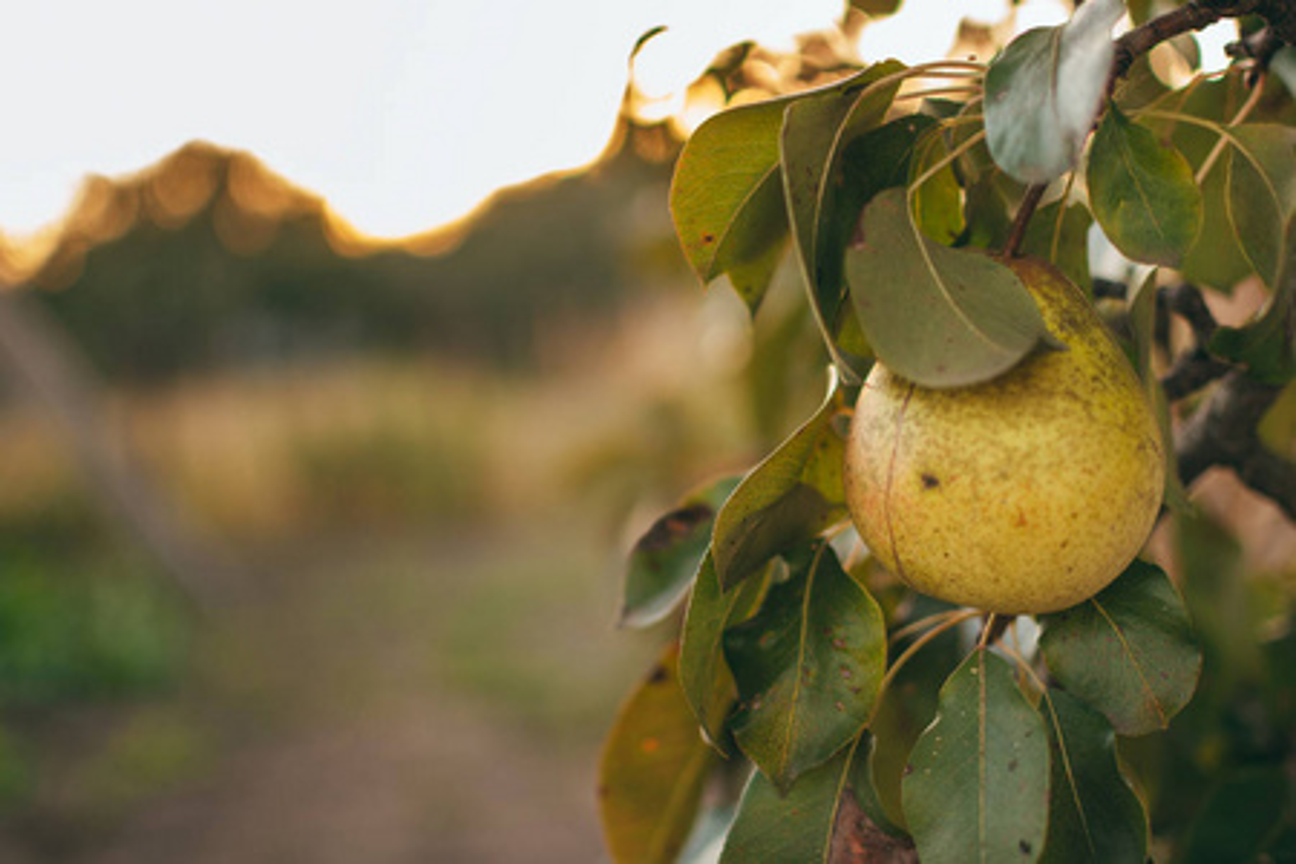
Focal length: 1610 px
[request] What is the true length of the wet leaf at column 807, row 666, not its size in pixels in cm?
[reply] 5
[request] What's the end-to-end length of the green leaf at column 833, row 185 in cm?
[reply] 6
[request] Is the wet leaf at column 807, row 666's width under 2 cm? True or false?
[reply] False
